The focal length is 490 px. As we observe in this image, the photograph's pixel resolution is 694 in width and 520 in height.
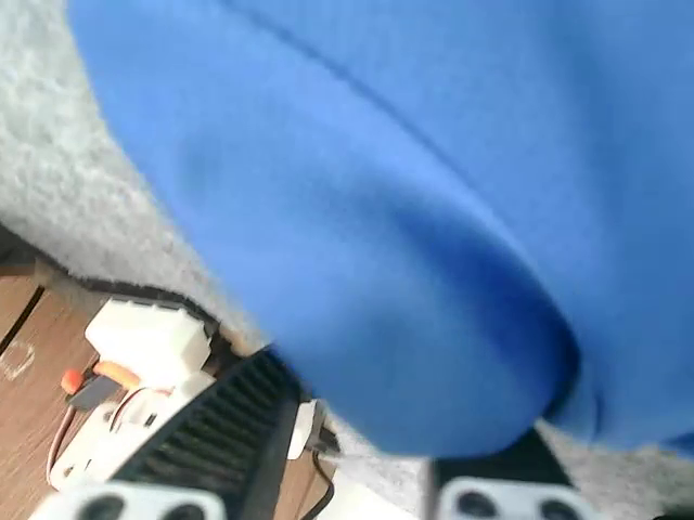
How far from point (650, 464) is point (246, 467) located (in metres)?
0.113

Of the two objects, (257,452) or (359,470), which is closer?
(257,452)

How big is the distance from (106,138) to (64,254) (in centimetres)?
9.5

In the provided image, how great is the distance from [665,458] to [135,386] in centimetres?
19.9

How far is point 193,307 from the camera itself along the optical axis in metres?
0.176

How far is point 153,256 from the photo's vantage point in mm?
158

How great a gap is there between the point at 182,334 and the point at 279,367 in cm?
7.9

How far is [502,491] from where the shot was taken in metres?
0.074

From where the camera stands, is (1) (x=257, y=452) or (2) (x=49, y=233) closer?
(1) (x=257, y=452)

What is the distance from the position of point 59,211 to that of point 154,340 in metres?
0.053

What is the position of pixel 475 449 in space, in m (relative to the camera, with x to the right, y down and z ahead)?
(0.022, 0.035, 0.091)

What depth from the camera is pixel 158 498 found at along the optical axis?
7.3 cm

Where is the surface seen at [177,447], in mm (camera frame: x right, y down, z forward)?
(-31, 33, 86)

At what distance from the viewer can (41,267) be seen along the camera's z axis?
20.7cm

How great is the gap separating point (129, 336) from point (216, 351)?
0.033 m

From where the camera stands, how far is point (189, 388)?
7.57 inches

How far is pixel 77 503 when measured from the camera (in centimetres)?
7.2

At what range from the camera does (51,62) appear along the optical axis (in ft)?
0.338

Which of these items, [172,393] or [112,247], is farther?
[172,393]

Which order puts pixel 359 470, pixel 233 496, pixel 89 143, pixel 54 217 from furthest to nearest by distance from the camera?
pixel 359 470 → pixel 54 217 → pixel 89 143 → pixel 233 496

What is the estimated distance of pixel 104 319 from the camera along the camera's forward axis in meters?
0.192

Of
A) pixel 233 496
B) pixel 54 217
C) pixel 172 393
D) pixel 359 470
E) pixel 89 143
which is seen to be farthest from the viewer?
pixel 359 470

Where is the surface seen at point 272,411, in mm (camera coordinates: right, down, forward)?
(-17, 30, 99)
